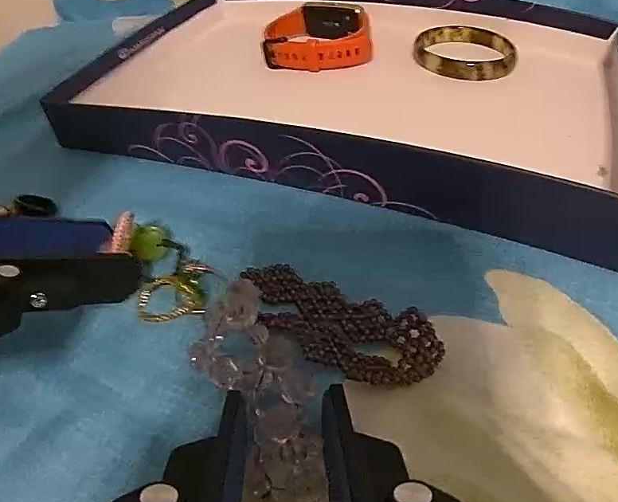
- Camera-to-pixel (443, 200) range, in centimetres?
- Around 16.8cm.
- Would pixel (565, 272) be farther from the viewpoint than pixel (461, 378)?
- yes
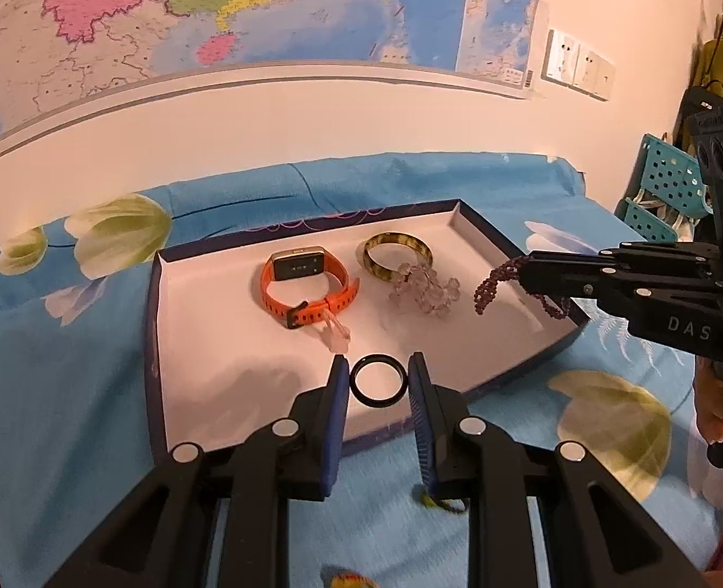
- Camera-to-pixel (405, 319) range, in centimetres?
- Around 24.5cm.
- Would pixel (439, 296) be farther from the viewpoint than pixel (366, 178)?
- no
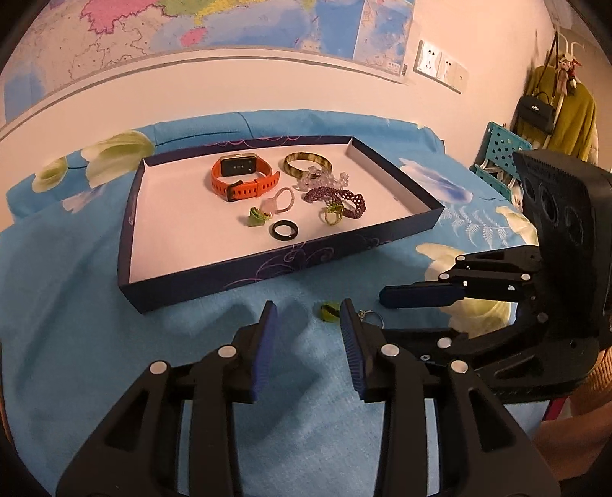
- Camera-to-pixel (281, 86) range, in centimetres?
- Around 32.0cm.
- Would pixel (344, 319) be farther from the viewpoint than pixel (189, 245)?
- no
